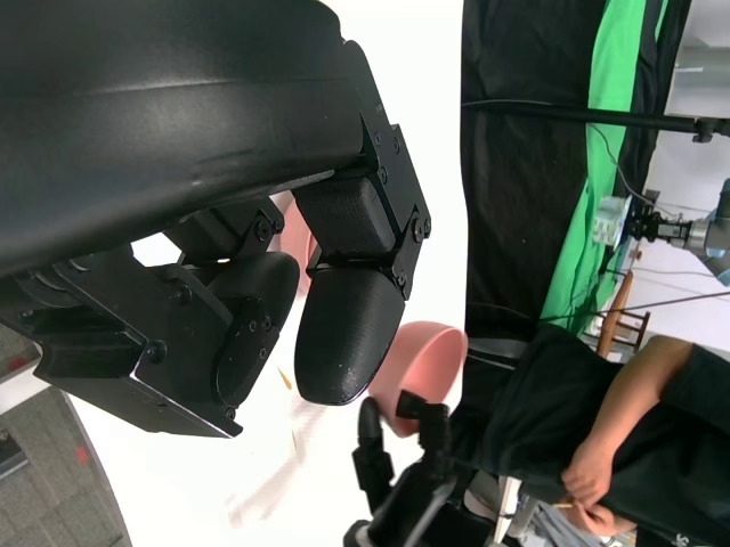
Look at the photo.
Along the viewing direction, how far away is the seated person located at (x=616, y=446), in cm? Approximately 86.1 cm.
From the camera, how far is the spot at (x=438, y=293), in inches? I'd estimate 27.2 in.
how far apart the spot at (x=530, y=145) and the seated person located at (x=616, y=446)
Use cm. My estimate is 61.0 cm.
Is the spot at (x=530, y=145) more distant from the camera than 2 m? Nope
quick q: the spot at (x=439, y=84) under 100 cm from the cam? Yep
